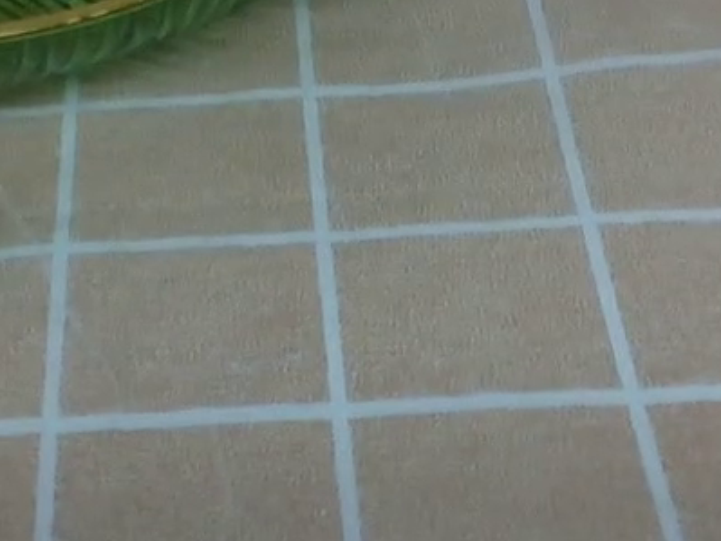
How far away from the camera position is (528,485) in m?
0.260

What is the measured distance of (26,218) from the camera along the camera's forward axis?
0.300m

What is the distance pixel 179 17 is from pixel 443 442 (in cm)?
9.7

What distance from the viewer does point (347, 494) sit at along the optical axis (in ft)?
0.848

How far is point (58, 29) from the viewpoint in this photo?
0.287 m

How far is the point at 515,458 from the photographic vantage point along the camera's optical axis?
263 millimetres

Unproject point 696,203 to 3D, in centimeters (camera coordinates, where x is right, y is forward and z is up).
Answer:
(6.0, 30.2, 1.2)

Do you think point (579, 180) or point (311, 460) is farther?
point (579, 180)

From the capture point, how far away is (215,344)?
27.9cm

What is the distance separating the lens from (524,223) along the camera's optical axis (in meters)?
0.299

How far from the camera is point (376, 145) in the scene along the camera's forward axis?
0.314 metres

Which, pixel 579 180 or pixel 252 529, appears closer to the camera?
pixel 252 529

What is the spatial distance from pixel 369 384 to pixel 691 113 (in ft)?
0.297

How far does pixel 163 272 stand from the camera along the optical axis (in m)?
0.291

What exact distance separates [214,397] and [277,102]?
0.246 ft

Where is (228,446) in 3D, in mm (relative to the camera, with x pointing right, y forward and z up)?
(-21, 265, -28)

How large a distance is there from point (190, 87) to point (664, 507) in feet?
0.418

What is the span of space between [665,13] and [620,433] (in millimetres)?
110

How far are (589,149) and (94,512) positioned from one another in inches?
4.66

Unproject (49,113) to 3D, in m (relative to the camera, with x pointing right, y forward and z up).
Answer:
(-0.062, 0.321, 0.031)
